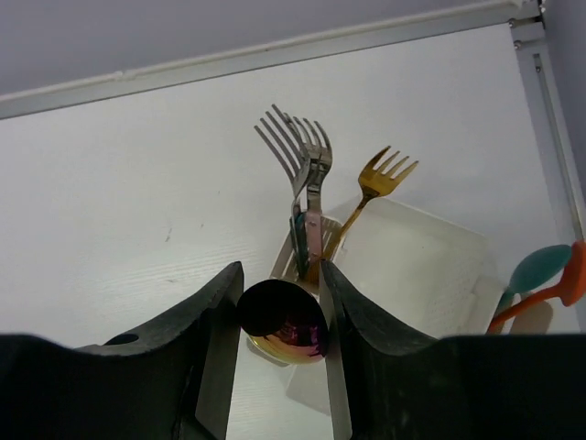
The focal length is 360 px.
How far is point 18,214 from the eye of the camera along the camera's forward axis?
1.492 feet

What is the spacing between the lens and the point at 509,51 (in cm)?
43.1

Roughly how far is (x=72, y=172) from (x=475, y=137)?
1.635 ft

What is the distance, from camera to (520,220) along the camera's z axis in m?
0.413

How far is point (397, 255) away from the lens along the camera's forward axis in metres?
0.413

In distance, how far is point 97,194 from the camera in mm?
450

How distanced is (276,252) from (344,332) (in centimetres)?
34.9

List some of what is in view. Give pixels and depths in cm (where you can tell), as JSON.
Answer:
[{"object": "orange-red spoon", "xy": [575, 275]}, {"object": "teal spoon", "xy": [537, 268], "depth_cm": 22.1}, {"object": "purple spoon", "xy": [285, 322], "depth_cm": 12.6}, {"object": "gold fork", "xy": [384, 170]}]

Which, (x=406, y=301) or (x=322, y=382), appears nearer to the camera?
(x=322, y=382)

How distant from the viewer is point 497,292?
273mm

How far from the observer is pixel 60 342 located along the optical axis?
1.425 ft

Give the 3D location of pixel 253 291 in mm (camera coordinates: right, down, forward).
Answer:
(-15, 25, 130)

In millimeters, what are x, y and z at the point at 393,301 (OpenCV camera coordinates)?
(111, 89, 408)

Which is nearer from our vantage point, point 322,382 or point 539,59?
point 322,382

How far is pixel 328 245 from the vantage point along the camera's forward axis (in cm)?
30.3

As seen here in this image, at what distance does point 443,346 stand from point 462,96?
46.8 centimetres

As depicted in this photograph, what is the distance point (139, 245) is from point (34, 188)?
0.528ft

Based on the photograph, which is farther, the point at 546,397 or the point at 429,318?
the point at 429,318
